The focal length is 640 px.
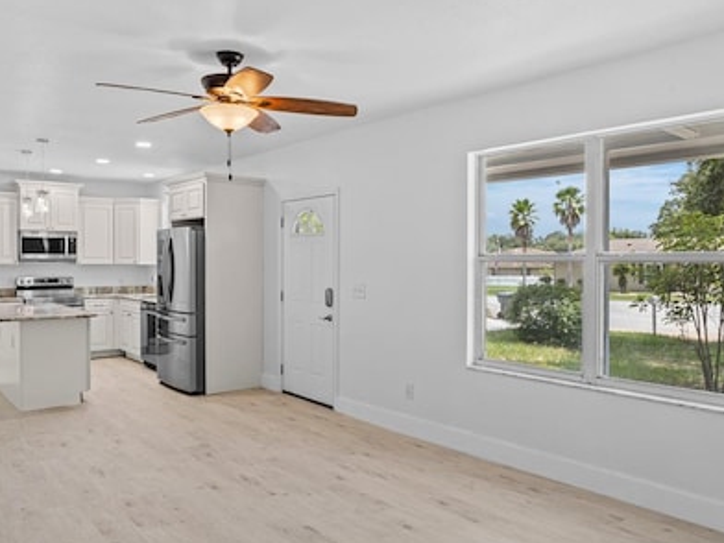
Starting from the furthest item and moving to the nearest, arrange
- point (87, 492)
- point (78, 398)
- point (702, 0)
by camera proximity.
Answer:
point (78, 398) → point (87, 492) → point (702, 0)

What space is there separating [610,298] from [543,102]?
4.36 feet

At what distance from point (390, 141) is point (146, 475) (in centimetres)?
312

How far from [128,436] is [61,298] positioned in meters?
4.44

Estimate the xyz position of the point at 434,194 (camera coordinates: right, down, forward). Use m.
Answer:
(0.55, -0.59, 4.93)

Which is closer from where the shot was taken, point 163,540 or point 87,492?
point 163,540

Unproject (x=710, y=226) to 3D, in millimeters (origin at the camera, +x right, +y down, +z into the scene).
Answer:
(1931, -255, 3638)

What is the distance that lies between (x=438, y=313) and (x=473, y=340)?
1.13 feet

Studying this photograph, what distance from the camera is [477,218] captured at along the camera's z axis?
4.79 m

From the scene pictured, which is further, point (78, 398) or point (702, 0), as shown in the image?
point (78, 398)

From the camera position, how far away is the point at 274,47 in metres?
3.51

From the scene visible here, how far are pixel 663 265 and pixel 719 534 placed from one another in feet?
4.77

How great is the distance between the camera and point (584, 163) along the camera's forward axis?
13.6 feet

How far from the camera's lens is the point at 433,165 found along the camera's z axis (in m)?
4.94

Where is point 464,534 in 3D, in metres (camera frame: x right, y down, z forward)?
(0.52, 1.33, 3.32)

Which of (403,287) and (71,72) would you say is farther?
(403,287)

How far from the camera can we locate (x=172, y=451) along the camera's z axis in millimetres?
4604

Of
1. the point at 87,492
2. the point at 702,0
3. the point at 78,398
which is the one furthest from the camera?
the point at 78,398

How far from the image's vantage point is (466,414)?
473 centimetres

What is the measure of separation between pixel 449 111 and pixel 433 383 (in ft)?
6.76

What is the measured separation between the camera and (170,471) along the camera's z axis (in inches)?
165

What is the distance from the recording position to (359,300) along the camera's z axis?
18.5 feet

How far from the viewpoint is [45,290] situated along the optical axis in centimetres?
859
